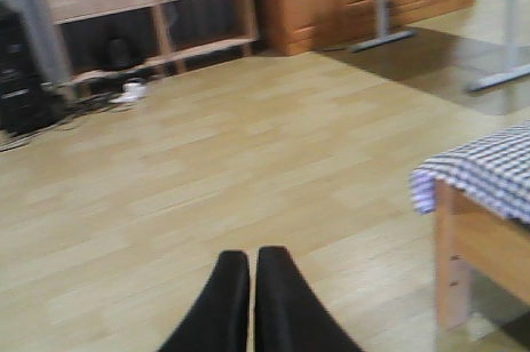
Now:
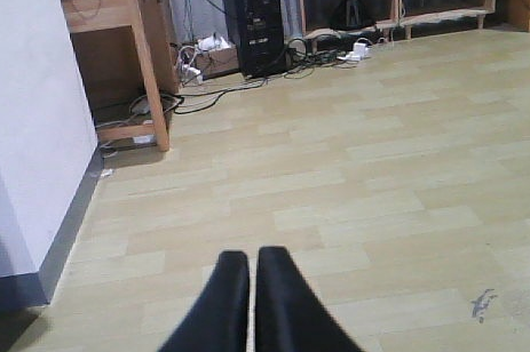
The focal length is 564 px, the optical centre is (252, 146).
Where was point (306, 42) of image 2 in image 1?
[75, 88]
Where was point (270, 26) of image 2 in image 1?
[27, 76]
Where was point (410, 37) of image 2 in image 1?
[182, 71]
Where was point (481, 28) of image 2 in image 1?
[247, 56]
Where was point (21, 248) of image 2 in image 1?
out of view
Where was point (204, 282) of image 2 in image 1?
out of view
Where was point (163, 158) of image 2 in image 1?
out of view
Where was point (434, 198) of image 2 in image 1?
[221, 246]
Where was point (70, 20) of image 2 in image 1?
out of view
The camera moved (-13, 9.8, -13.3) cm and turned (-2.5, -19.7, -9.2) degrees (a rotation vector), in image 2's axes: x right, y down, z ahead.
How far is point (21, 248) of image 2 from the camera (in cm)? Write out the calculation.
In image 1: out of view, so can't triangulate
Depth ≈ 152.2 cm
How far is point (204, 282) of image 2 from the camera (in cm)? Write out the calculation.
In image 1: out of view, so can't triangulate
Depth ≈ 159.8 cm
